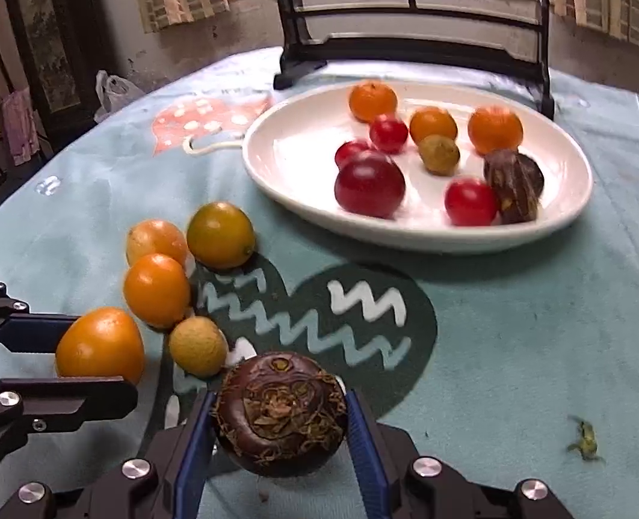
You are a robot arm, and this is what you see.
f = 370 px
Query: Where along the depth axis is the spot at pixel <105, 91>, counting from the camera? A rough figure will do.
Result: 101 cm, roughly.
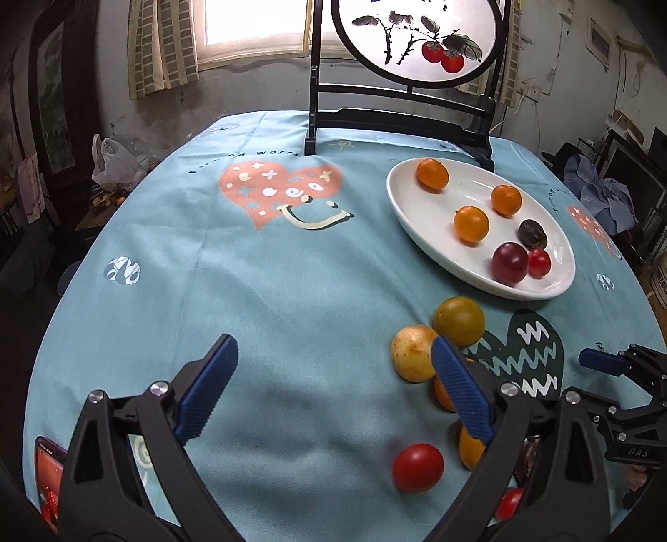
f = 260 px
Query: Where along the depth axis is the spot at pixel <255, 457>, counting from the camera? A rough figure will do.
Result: 12 cm, roughly.
